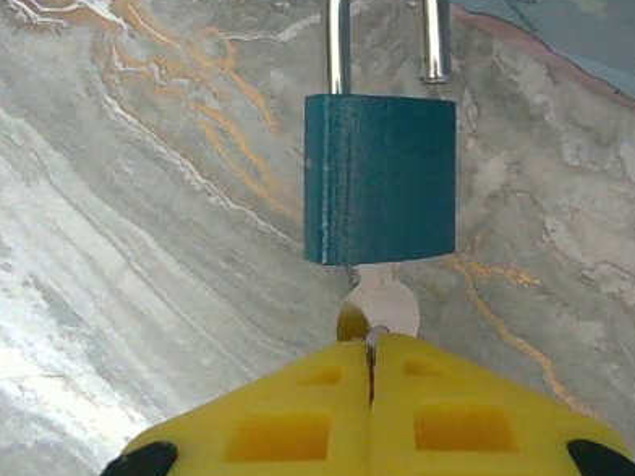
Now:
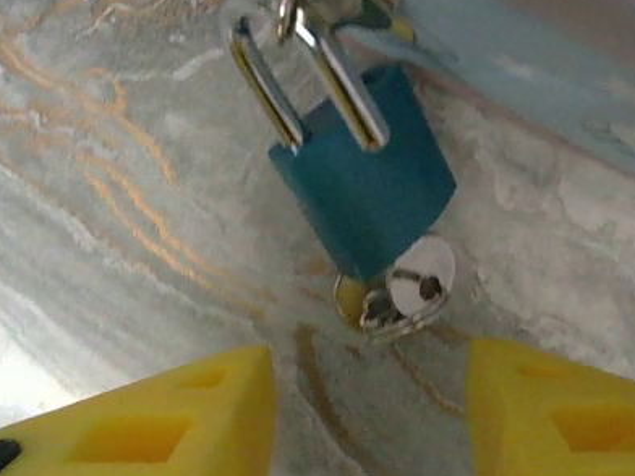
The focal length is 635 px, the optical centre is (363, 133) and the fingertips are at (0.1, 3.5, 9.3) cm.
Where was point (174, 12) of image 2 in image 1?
out of view
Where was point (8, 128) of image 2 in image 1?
[131, 79]
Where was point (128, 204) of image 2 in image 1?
[234, 149]
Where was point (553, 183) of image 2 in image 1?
[615, 144]
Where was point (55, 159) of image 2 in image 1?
[171, 107]
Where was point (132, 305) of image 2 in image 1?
[234, 239]
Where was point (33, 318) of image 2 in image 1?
[146, 247]
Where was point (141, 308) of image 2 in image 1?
[242, 242]
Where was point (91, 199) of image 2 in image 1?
[201, 144]
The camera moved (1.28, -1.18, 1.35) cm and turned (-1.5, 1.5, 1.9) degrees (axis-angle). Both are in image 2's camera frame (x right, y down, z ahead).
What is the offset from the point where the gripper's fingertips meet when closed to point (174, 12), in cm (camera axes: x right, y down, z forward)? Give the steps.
In image 1: out of view, so can't triangulate
Estimated depth ≈ 11.3 cm
Right of the camera = (x - centre x) × depth / focal length = (174 - 363) × 11.3 / 635 = -3.4 cm
Down from the camera = (y - centre y) × depth / focal length = (12 - 133) × 11.3 / 635 = -2.2 cm
From the fingertips = (right, down, depth) - fingertips = (-3.4, -2.2, 11.3) - (0.1, 3.5, 9.3) = (-3.5, -5.7, 2.0) cm
Between the fingers? no
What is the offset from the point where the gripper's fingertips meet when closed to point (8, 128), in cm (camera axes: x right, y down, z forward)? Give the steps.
In image 1: (131, 79)
Lens distortion: small
With the camera's turn undone = (131, 79) rotated by (1.5, -1.5, -1.9) degrees = (109, 70)
Disparity in x = 109 - 8 = 101 px
Pixels from centre = 109 - 363 = -254 px
Depth = (focal length × move right - pixels from centre × move ahead) / disparity = (635 × 1.28 - (-254) × 1.35) / 101 = (812.8 - (-342.9)) / 101 = 1155.7 / 101 = 11.4 cm
Right of the camera = (x - centre x) × depth / focal length = (8 - 363) × 11.4 / 635 = -6.4 cm
Down from the camera = (y - centre y) × depth / focal length = (128 - 133) × 11.4 / 635 = -0.1 cm
From the fingertips = (right, down, depth) - fingertips = (-6.4, -0.1, 11.4) - (0.1, 3.5, 9.3) = (-6.5, -3.6, 2.1) cm
Between the fingers? no
